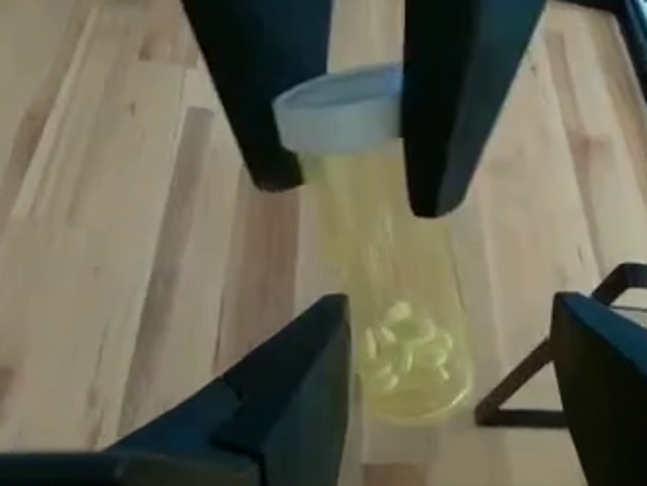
In the tool frame, the up-or-down offset from the tool line to the yellow bottle at (386, 276) is 0.6cm up.
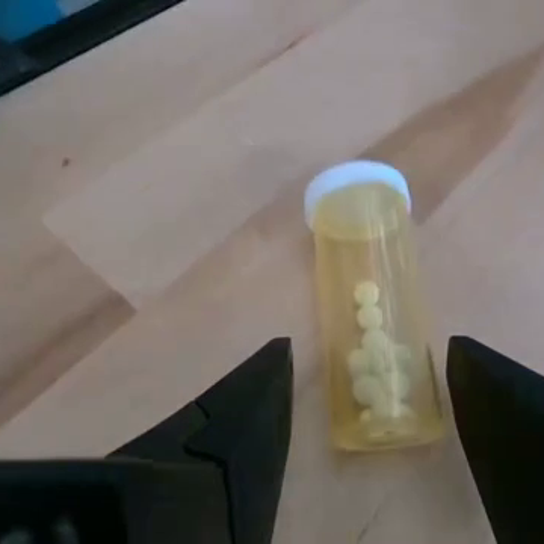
In the tool frame, the up-or-down offset from the tool line to the yellow bottle at (372, 318) is 0.5cm up.
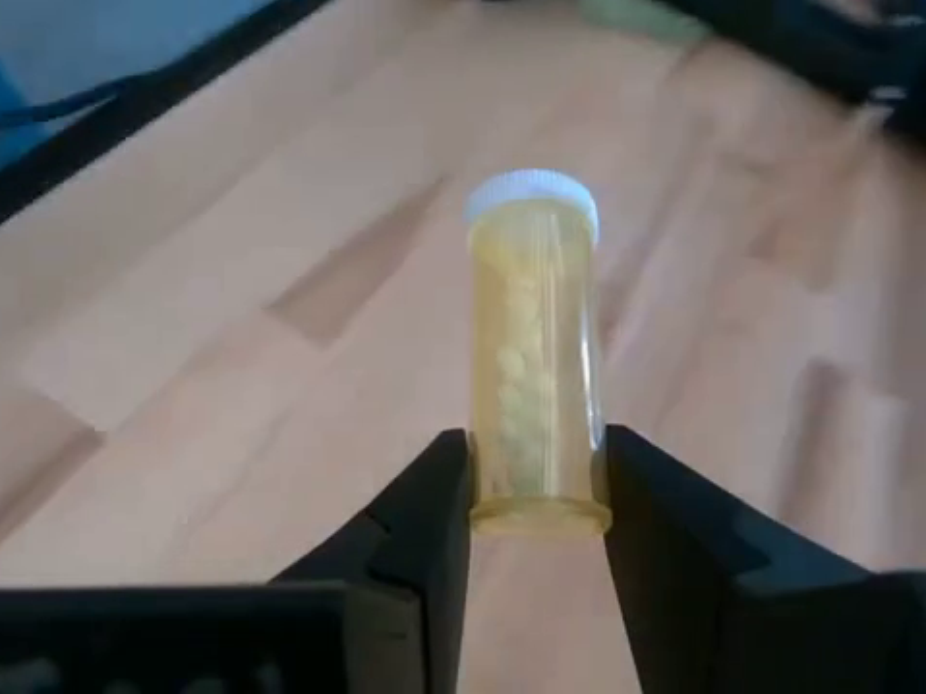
In the tool frame, the up-or-down offset from the tool line to the white cap is 4.1cm up.
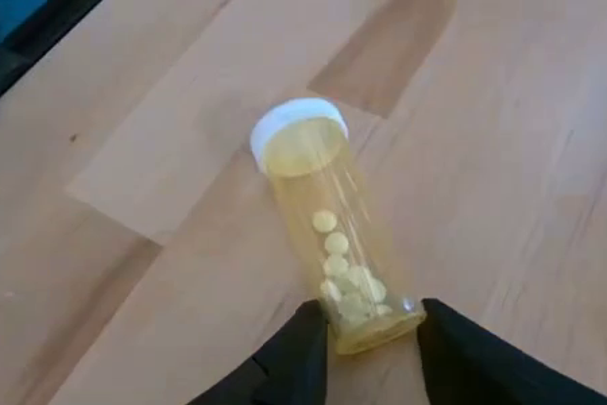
In the tool frame, the up-or-down offset from the tool line to the yellow bottle at (331, 240) is 1.3cm up.
